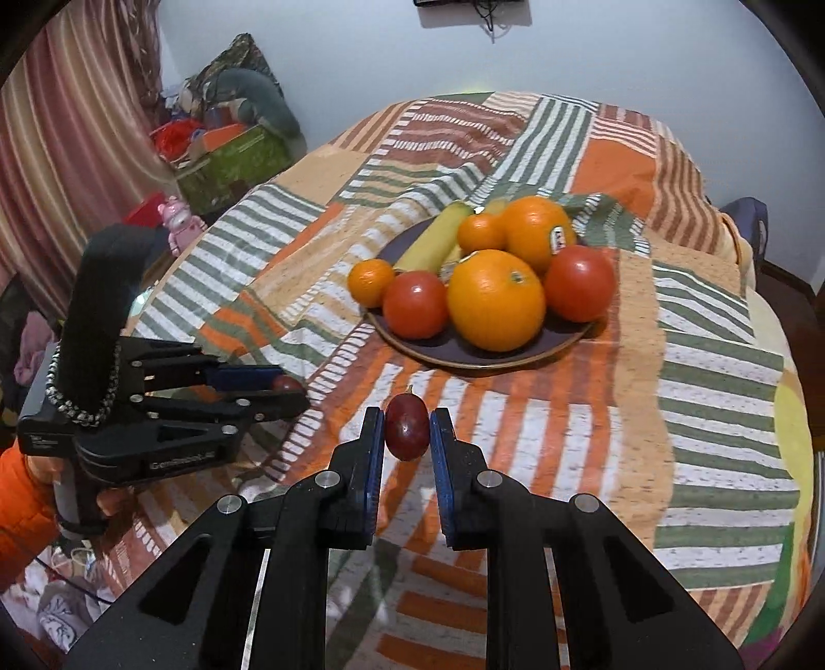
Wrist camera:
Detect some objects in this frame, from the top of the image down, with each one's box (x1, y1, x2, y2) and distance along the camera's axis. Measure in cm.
1. green box: [176, 126, 291, 215]; 112.2 cm
2. large orange: [499, 195, 576, 275]; 19.5 cm
3. pink plush toy: [158, 196, 207, 257]; 74.8 cm
4. green banana: [394, 202, 473, 274]; 24.3 cm
5. large orange: [457, 212, 506, 254]; 19.8 cm
6. dark round plate: [367, 219, 590, 371]; 20.9 cm
7. red tomato: [543, 245, 617, 323]; 16.4 cm
8. large orange: [447, 250, 546, 352]; 17.2 cm
9. large orange: [347, 259, 395, 309]; 22.4 cm
10. red tomato: [383, 271, 449, 340]; 19.9 cm

